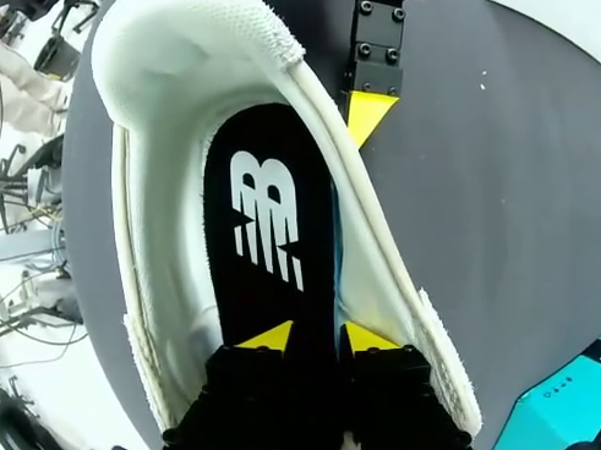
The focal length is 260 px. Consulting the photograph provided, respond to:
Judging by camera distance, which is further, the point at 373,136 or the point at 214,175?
the point at 373,136

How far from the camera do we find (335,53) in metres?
0.14

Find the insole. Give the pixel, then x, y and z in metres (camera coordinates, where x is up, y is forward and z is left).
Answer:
(271, 224), at (0.000, 0.118, 0.013)

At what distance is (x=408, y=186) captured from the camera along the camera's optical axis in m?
0.14

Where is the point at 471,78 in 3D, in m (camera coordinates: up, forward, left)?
(0.107, 0.134, -0.120)

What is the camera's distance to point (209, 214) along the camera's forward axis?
12.0 centimetres

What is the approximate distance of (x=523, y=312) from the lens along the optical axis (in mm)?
143

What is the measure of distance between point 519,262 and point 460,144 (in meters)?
0.10

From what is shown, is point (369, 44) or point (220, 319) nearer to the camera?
point (369, 44)

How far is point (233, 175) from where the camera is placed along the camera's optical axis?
0.12 metres

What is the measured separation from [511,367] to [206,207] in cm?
27.0

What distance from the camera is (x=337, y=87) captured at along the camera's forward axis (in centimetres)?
13.9

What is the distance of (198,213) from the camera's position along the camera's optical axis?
0.391 ft

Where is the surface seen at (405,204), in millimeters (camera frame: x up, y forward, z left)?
(12, 143, -61)

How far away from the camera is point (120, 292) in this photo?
15.6cm

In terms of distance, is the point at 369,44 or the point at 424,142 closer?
the point at 369,44

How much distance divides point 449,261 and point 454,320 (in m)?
0.04

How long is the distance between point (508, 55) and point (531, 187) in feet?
0.39
